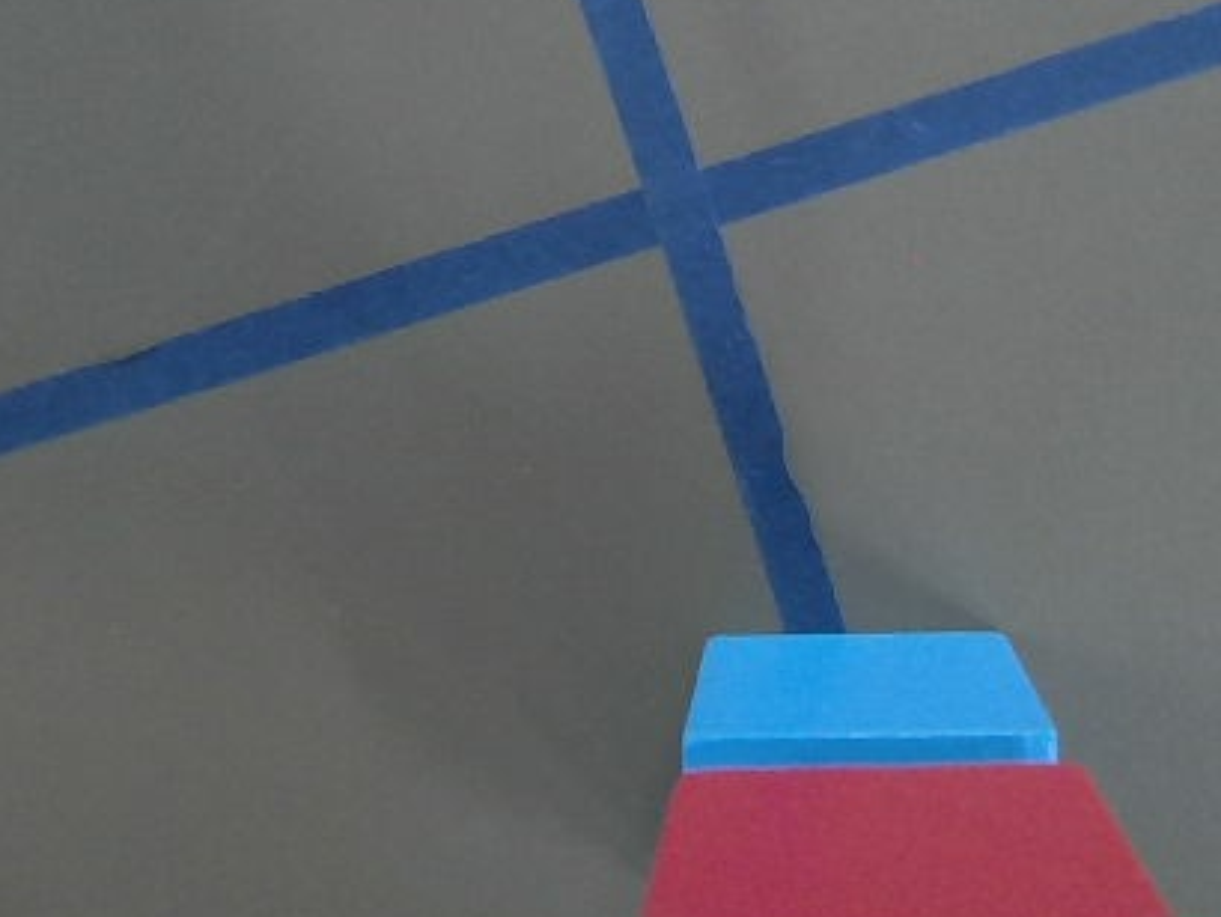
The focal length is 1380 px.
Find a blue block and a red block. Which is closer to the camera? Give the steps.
Blue block: pixel (874, 701), depth ≈ 19.3 cm
Red block: pixel (903, 885), depth ≈ 13.3 cm
Compare the depths: 13.3 < 19.3
Closer to the camera: red block
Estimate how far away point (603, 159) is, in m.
0.229
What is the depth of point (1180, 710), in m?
0.231
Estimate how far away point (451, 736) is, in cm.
23.2
